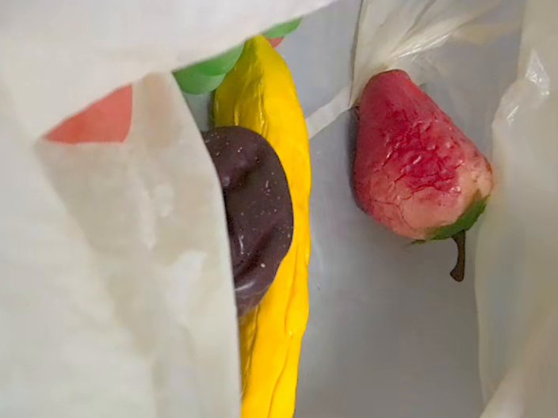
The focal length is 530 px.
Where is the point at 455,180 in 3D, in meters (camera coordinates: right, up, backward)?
(0.066, 0.011, -0.248)

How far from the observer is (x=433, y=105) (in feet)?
0.863

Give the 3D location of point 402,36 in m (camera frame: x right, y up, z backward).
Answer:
(0.053, 0.077, -0.284)

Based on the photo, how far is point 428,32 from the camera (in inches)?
11.37

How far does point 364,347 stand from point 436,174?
0.256 feet

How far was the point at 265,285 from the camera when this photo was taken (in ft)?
0.551

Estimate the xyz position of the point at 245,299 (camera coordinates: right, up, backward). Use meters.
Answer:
(-0.011, -0.025, -0.162)

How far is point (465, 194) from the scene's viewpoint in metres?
0.251

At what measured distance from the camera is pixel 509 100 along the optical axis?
0.258m

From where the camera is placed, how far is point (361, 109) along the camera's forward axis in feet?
0.884

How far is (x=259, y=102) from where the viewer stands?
0.630ft

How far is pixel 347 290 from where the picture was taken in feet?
0.855

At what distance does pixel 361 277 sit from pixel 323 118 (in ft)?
0.233

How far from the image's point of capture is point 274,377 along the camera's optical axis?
173mm
